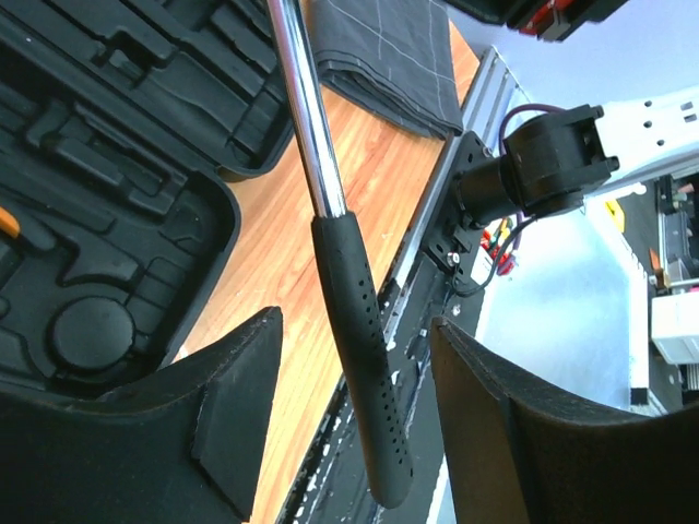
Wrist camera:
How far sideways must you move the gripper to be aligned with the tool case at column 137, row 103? left 4.8in
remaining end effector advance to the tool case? 5.2in
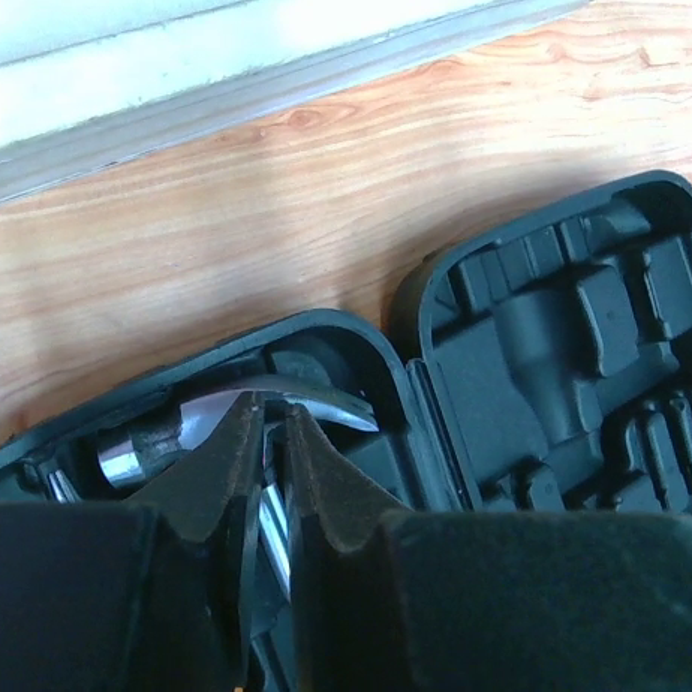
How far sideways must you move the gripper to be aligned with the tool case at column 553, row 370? right 4.1in
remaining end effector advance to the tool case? 2.0in
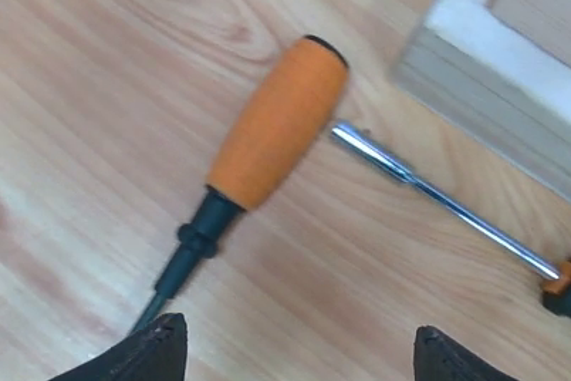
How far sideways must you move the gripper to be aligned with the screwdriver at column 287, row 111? left 0.2in
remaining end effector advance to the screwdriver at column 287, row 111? 3.2in
